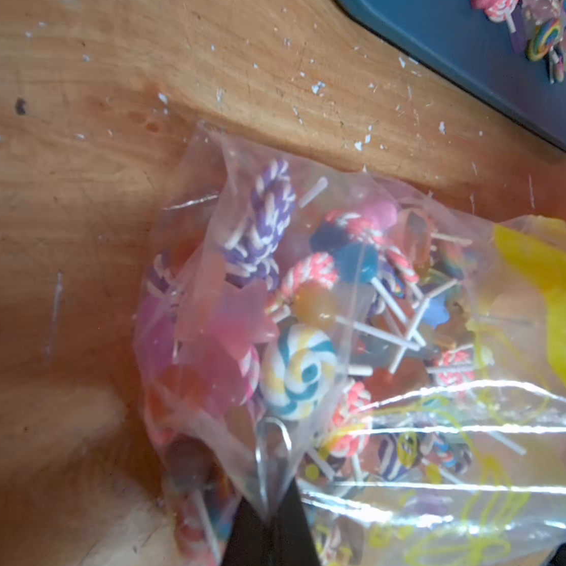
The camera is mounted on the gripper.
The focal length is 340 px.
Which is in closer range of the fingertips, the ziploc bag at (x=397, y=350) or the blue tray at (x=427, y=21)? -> The ziploc bag
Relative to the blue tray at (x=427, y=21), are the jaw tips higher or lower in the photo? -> Lower
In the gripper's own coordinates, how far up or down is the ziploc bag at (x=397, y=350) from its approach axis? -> Up 2.1 cm
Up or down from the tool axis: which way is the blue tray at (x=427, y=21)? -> Up
